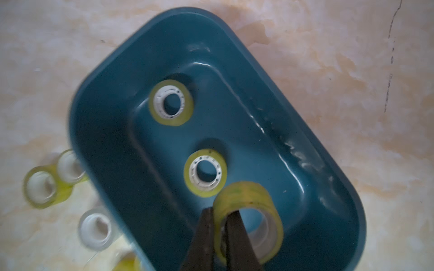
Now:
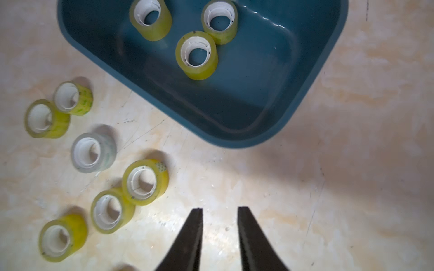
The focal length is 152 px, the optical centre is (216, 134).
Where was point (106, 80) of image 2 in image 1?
hidden
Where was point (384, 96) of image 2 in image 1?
[393, 190]
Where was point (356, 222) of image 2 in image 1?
out of view
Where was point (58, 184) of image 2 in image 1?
[62, 251]
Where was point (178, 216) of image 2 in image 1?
out of view
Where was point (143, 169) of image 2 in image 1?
hidden
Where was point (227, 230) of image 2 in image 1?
out of view
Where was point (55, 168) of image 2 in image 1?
[59, 234]
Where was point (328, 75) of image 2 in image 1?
[343, 165]
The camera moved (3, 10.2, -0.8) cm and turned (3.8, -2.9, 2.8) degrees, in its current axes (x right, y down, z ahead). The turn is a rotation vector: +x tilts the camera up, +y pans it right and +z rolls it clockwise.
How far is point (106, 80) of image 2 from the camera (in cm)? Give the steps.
In image 1: hidden, so can't triangulate
Estimated depth ≈ 21.2 cm
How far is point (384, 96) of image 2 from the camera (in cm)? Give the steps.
In image 1: (393, 190)
Lens distortion: small
Corrected for the turn = (393, 190) rotated by (-3.8, 2.9, -2.8) degrees = (421, 196)
Disparity in y = 196 − 96 = 100 px
Pixels from centre = 196 − 134 = 62 px
Depth = (focal length × move down − pixels from centre × move ahead) ÷ disparity = (152 × 10.2 − 62 × (-0.8)) ÷ 100 = (1550.4 − (-49.6)) ÷ 100 = 1600 ÷ 100 = 16.0 cm
